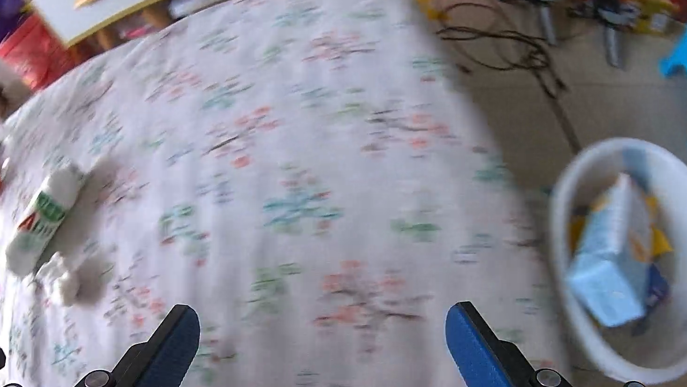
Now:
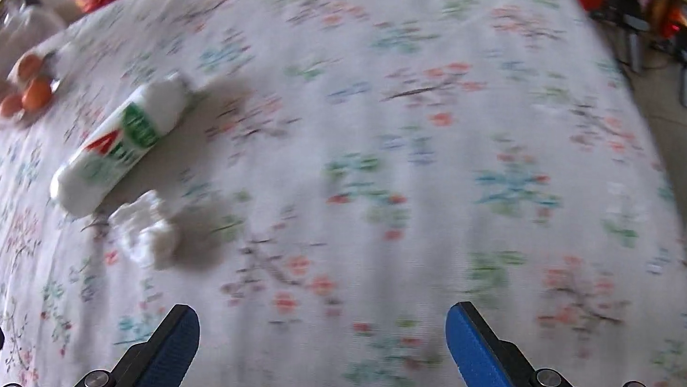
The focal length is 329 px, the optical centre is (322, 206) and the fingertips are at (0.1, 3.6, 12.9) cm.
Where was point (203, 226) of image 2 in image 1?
[94, 273]
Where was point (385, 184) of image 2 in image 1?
[196, 224]
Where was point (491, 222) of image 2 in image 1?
[274, 241]
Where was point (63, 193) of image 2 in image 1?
[8, 261]
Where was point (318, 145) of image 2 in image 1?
[157, 202]
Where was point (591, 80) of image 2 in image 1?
[399, 83]
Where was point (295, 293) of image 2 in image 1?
[143, 313]
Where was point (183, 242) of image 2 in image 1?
[81, 286]
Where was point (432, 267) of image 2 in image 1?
[225, 284]
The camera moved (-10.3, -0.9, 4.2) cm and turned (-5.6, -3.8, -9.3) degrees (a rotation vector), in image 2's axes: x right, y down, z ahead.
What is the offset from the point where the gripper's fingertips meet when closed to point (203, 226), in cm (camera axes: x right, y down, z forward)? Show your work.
Same point in image 1: (94, 273)
Lens distortion: too large to triangulate
Estimated depth ≈ 18.7 cm
Right of the camera ≈ -7.1 cm
Down from the camera ≈ 1.2 cm
From the fingertips = (right, down, depth) - fingertips = (-7.1, 1.2, 18.7) - (0.1, 3.6, 12.9) = (-7.2, -2.4, 5.8) cm
Between the fingers? no
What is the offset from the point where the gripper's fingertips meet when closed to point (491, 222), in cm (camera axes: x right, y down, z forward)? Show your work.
Same point in image 1: (274, 241)
Lens distortion: too large to triangulate
Estimated depth ≈ 14.8 cm
Right of the camera ≈ 8.4 cm
Down from the camera ≈ 0.8 cm
From the fingertips = (right, down, depth) - fingertips = (8.4, 0.8, 14.8) - (0.1, 3.6, 12.9) = (8.3, -2.8, 1.9) cm
Between the fingers? no
